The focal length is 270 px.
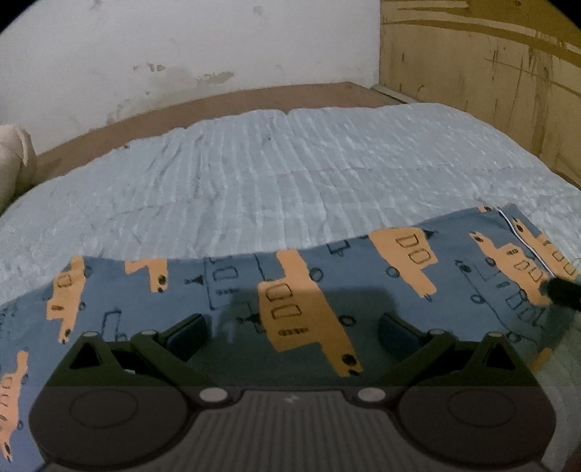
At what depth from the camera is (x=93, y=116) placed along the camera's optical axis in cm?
97.7

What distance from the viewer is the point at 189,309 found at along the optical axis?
0.521ft

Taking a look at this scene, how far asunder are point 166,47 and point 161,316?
1.33m

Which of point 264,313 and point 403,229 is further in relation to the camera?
point 403,229

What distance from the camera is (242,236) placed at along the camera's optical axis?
0.749 feet

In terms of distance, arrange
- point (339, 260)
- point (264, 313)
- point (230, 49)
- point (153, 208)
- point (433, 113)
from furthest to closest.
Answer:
point (230, 49)
point (433, 113)
point (153, 208)
point (339, 260)
point (264, 313)

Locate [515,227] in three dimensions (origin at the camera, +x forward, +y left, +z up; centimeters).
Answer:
(19.0, -20.2, 2.4)

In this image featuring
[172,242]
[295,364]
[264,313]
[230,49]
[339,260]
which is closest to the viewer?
[295,364]

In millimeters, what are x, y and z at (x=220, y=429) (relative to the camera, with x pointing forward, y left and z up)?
(46, 16, -36)

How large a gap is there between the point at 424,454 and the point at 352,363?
0.10 m

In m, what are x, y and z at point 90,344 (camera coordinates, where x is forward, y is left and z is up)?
(0.074, 0.075, -0.033)

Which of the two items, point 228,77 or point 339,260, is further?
point 228,77

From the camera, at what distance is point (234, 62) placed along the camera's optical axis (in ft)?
3.35

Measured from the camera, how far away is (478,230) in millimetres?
196

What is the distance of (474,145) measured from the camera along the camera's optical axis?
0.37 metres

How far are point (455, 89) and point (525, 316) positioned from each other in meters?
0.93

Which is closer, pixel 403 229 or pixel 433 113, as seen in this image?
pixel 403 229

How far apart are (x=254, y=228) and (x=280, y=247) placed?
36mm

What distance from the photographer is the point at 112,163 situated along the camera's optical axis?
0.40 metres

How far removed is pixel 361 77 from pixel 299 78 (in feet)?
1.08

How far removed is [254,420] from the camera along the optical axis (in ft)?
0.16

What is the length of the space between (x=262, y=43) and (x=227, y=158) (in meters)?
1.07

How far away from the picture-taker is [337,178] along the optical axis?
29.0 cm
